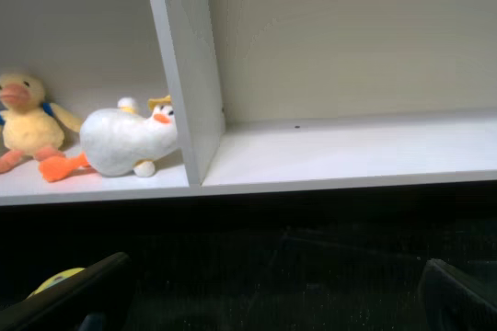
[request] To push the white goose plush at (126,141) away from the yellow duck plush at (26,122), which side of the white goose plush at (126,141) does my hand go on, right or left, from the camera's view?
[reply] left
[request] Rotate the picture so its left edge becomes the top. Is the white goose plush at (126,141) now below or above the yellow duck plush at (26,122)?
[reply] below
